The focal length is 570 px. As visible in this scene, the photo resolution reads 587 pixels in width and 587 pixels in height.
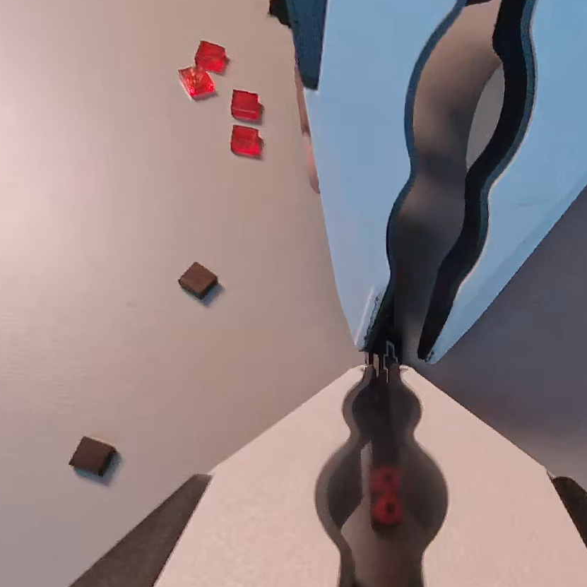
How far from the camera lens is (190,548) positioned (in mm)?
79

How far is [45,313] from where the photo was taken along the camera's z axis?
16.7cm

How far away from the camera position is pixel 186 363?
0.16 meters

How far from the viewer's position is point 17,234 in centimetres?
17.8

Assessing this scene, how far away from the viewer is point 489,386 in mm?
164

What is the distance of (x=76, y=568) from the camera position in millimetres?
134

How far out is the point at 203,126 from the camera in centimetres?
20.3

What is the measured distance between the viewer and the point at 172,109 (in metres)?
0.20
